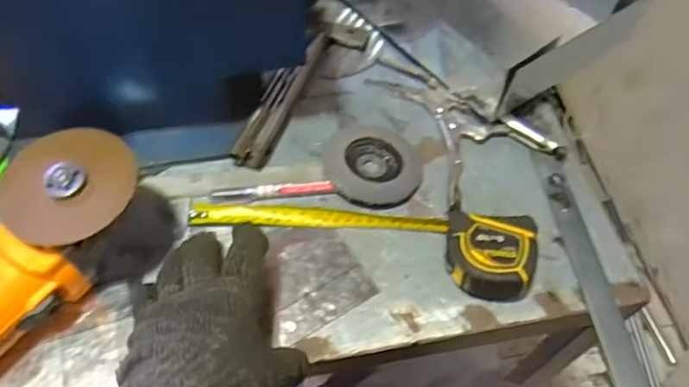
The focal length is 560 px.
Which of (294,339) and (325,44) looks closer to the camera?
(294,339)

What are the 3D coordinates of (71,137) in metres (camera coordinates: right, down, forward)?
(-0.206, -0.042, 0.418)

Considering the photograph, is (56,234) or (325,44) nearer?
(56,234)

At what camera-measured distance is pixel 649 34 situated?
38.09 inches

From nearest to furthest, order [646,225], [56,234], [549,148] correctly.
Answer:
[56,234]
[549,148]
[646,225]

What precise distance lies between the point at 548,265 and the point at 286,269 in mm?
227

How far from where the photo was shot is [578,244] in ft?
1.62

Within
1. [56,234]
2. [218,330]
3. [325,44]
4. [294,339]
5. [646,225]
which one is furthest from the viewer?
[646,225]

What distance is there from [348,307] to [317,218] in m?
0.09

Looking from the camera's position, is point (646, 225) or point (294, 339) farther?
point (646, 225)

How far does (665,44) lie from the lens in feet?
3.11

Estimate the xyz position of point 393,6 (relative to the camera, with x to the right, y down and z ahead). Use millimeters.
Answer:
(56, -213, 633)

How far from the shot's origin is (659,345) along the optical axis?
1012mm

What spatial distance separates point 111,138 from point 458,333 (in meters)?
0.31

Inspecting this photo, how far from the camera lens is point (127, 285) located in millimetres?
462

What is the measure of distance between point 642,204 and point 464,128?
0.68m

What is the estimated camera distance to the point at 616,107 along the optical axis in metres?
1.08

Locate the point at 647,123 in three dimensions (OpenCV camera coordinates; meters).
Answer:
(0.563, -0.131, 1.032)

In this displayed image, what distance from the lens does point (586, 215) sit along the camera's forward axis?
1.673ft

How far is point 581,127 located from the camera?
3.966 ft

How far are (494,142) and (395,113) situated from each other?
104 millimetres

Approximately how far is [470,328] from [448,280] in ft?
0.14

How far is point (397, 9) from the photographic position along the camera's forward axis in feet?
2.08
